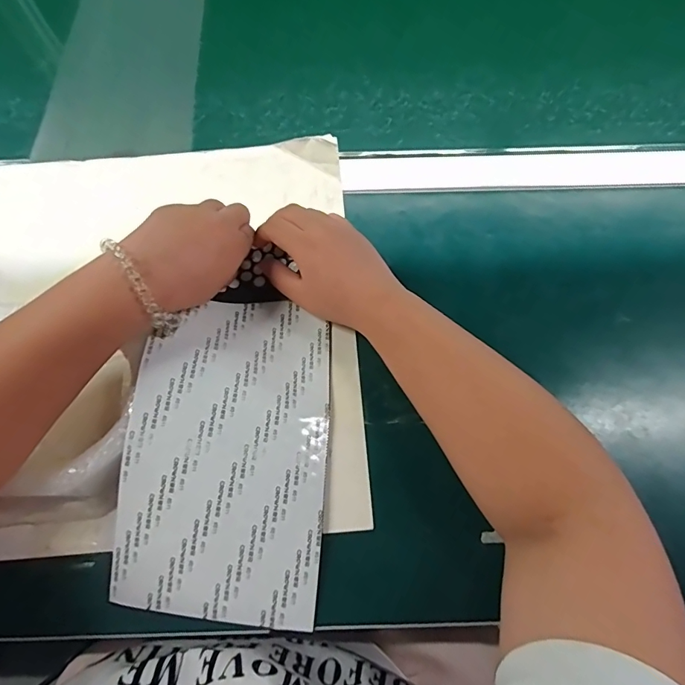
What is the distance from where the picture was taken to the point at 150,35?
1.576 feet

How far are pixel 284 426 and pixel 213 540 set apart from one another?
85 mm

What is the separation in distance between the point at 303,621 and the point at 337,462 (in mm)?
101

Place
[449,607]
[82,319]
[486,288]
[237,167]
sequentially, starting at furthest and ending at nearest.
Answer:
1. [237,167]
2. [486,288]
3. [449,607]
4. [82,319]

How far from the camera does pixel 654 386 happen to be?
1.077 ft

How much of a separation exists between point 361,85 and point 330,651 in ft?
1.68

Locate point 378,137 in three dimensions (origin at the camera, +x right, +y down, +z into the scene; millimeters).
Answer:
(37, -208, 429)

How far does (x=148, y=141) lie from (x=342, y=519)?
401 mm

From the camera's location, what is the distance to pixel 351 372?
333 mm

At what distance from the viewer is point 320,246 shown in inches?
12.20

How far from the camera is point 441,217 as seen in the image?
0.39m

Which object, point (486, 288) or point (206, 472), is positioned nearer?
point (206, 472)

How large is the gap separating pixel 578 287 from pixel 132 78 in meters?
0.50

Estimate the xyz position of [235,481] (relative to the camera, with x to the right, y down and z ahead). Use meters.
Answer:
(-0.071, 0.093, 0.283)

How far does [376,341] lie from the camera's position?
0.31 m

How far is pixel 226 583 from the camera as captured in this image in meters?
0.27

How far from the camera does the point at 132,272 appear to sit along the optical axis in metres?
0.26

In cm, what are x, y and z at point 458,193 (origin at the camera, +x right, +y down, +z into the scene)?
(11.0, -14.2, 40.3)

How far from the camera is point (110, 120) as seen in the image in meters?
0.43

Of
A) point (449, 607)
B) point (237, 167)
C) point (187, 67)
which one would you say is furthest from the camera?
point (187, 67)

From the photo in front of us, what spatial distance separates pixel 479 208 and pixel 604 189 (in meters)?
0.12

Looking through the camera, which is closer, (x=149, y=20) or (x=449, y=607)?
(x=449, y=607)

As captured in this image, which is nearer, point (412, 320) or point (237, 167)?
point (412, 320)
